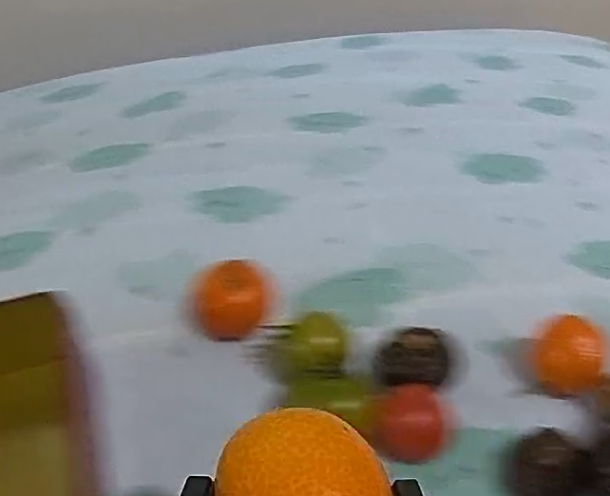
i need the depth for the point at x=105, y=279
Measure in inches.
13.5 in
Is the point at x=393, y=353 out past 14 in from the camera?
nope
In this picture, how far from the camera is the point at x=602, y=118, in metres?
0.531 m
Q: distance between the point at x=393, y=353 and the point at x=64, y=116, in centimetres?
43.9 cm
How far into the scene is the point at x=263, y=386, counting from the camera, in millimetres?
275 mm
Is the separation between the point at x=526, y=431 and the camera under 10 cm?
nope
